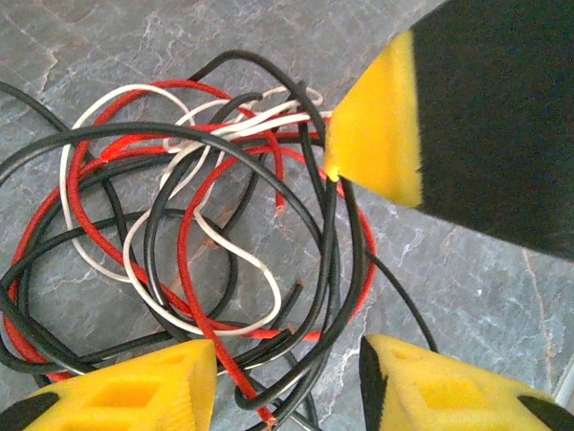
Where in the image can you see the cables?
(202, 226)

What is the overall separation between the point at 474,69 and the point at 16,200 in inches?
5.78

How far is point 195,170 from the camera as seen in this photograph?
160 millimetres

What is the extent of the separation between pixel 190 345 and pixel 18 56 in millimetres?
137

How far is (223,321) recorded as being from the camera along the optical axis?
150 mm

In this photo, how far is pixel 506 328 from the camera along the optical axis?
22.0cm

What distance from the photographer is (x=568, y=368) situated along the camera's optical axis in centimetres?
23.2

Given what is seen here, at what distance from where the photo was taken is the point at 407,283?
197 mm

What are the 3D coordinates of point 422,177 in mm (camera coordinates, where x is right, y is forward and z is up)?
(26, 73, 7)

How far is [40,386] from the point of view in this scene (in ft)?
0.396

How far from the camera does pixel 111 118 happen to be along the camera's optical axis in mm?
154

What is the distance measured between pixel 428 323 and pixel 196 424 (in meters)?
0.151

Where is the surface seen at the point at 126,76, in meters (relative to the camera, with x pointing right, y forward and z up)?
(-0.069, 0.161, 0.060)

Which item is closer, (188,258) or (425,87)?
(425,87)

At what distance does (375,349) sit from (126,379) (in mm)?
51

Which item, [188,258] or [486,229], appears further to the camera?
[188,258]

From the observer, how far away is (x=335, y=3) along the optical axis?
0.229m

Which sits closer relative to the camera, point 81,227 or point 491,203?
point 491,203
